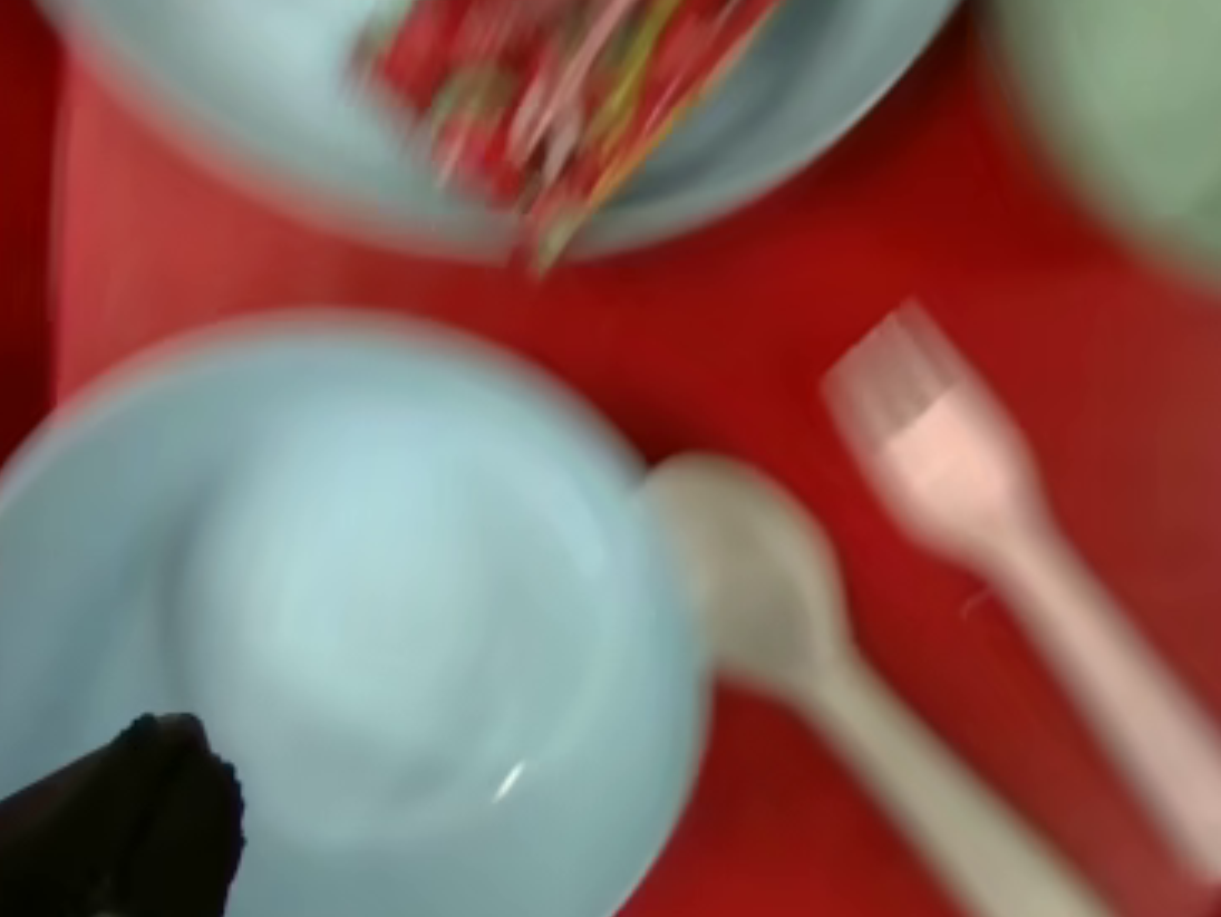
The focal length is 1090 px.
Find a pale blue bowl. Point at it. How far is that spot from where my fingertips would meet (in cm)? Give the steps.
Where the fingertips would meet: at (744, 775), depth ≈ 9.5 cm
Pale blue bowl: at (319, 543), depth ≈ 21.5 cm
Forward = object depth - fingertip depth = 21.5 - 9.5 = 12.0 cm
Right of the fingertips ≈ -8.5 cm
Down from the fingertips ≈ -0.3 cm
Distance = √(forward² + right² + down²) = √(12.0² + (-8.5)² + (-0.3)²) = 14.7 cm
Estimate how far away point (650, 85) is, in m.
0.197
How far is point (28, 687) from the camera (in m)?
0.182
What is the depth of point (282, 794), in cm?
21.7
